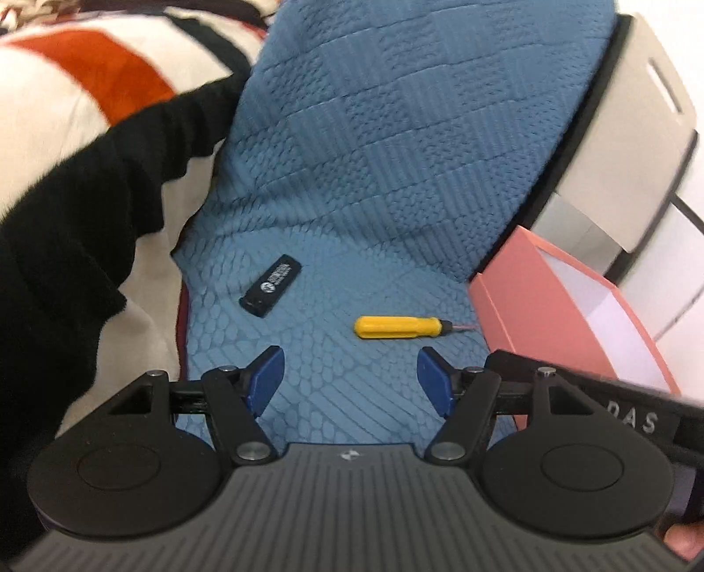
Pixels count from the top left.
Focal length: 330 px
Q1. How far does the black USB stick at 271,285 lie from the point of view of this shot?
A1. Maybe 11.4 inches.

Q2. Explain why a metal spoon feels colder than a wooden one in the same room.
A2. Metal conducts heat away from your hand faster than wood does, so it feels colder even at the same temperature.

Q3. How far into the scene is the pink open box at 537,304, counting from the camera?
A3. The camera is 12.5 inches from the pink open box at 537,304.

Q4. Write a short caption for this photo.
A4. A robotic gripper hovers over a quilted chair holding a few small items and a box.

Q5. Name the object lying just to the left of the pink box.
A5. It is a screwdriver.

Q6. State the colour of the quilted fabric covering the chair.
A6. The quilted fabric is blue.

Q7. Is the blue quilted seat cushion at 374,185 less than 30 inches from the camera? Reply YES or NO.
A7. YES

